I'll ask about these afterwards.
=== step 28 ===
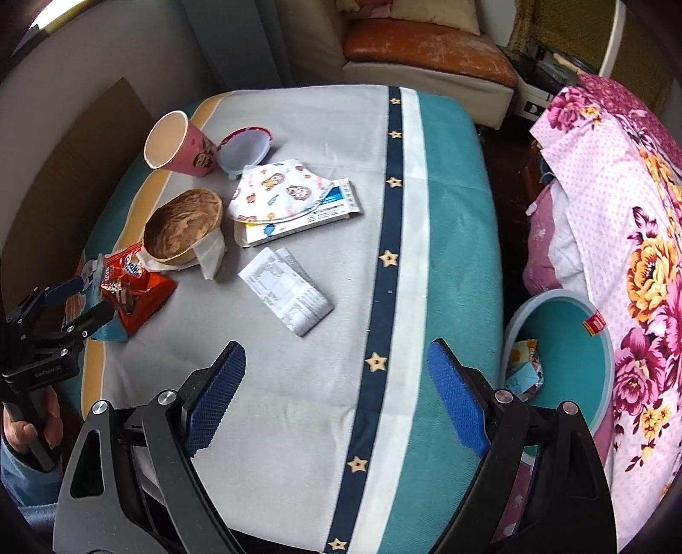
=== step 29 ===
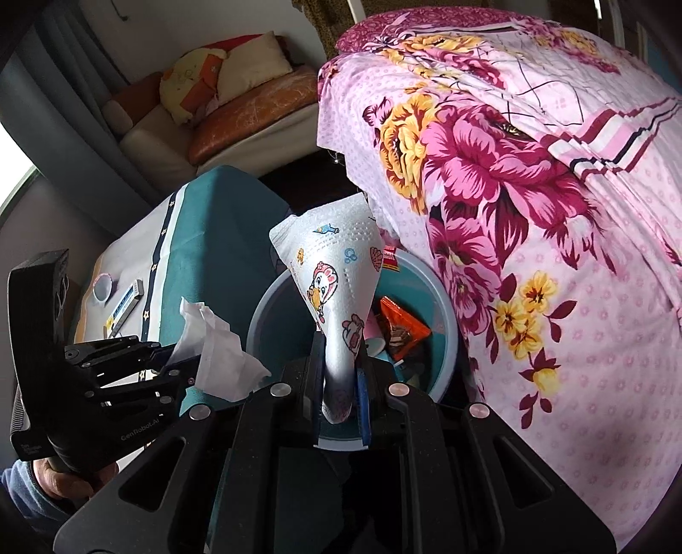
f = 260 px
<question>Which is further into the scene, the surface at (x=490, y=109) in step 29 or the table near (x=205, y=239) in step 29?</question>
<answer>the table near (x=205, y=239) in step 29</answer>
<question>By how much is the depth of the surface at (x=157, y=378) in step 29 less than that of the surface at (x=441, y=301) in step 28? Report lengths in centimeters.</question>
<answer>8.8 centimeters</answer>
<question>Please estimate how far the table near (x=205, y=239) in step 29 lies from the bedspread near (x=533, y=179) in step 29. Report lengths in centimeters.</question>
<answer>~38.8 centimeters</answer>
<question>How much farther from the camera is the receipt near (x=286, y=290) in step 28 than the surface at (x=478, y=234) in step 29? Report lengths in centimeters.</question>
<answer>5.4 centimeters</answer>
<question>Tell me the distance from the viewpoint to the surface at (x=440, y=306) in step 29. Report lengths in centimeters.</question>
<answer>~25.3 centimeters</answer>
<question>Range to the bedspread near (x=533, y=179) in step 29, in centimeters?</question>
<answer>~13.6 centimeters</answer>
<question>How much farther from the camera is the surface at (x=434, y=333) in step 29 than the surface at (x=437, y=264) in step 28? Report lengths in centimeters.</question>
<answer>8.8 centimeters</answer>
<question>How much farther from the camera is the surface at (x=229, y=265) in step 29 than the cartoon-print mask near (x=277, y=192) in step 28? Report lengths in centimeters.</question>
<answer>10.9 centimeters</answer>
